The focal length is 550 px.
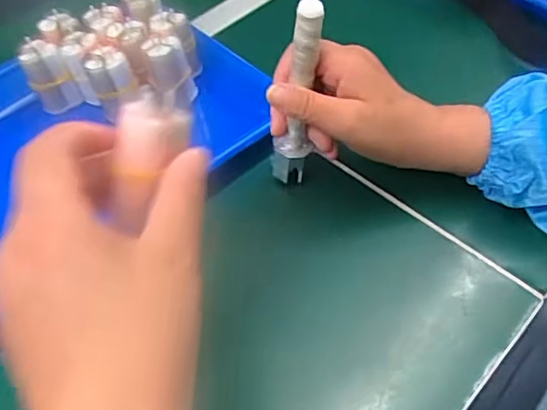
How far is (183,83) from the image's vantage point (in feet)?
1.637

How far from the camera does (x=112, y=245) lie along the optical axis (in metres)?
0.205

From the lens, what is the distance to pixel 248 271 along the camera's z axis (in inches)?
19.07

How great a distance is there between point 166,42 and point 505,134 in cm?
28.2

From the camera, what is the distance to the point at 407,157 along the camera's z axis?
0.384 m

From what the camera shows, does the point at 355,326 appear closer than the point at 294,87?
No

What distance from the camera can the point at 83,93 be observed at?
1.672ft

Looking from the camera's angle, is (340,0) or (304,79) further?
(340,0)

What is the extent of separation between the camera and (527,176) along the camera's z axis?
36.7 cm

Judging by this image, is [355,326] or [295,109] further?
[355,326]

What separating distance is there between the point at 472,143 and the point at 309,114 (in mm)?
118

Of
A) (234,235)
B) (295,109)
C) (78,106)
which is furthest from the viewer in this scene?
(78,106)

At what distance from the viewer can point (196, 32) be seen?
1.676ft

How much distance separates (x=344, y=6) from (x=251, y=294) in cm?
35.2

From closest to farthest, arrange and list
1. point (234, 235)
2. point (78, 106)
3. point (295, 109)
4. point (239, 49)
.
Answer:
point (295, 109) → point (234, 235) → point (78, 106) → point (239, 49)

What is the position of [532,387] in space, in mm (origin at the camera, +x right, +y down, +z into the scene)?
(223, 156, 476)

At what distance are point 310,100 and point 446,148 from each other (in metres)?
0.103

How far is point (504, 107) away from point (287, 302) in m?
0.244

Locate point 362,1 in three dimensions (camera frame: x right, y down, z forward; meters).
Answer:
(0.105, -0.236, 0.619)

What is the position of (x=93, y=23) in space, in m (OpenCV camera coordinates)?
(-0.161, -0.164, 0.493)

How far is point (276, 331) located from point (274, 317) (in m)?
0.015

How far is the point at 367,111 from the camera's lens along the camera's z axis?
1.183 ft

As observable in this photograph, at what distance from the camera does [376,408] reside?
1.660 feet
